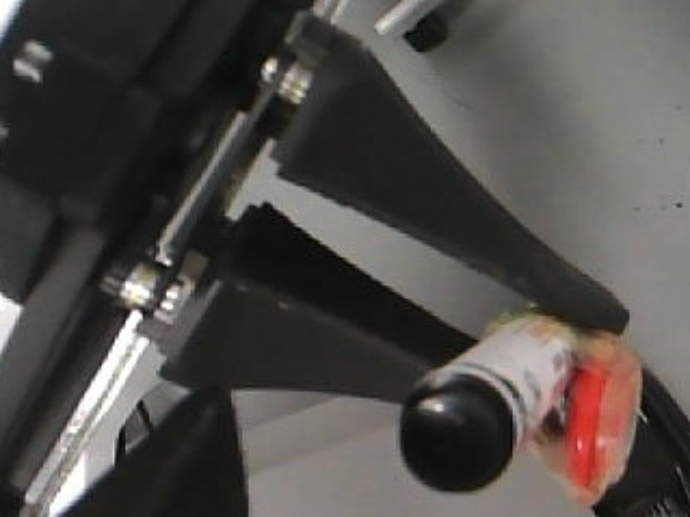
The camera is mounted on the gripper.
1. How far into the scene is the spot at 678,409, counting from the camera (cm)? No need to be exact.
109 cm
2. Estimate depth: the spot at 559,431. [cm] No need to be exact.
18 cm
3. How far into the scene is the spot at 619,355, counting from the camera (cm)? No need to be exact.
18 cm
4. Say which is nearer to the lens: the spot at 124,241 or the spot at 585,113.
the spot at 124,241
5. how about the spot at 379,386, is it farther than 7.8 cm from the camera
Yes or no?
yes
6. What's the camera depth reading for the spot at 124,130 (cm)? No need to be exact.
16 cm
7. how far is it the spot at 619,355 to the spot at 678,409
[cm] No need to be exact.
96 cm
